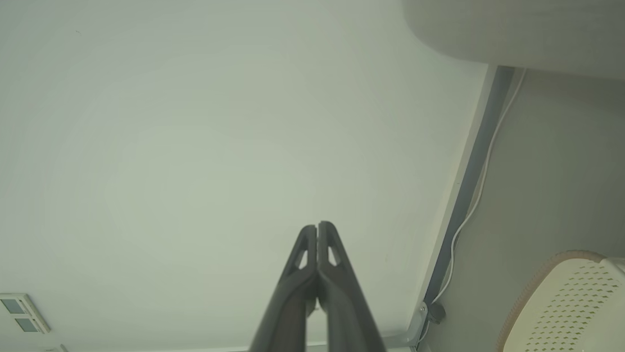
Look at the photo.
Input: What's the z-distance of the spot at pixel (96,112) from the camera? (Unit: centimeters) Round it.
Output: Approximately 59 cm.
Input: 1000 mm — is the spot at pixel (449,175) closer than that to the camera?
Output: Yep.
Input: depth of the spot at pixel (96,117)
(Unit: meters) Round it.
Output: Approximately 0.59 m.
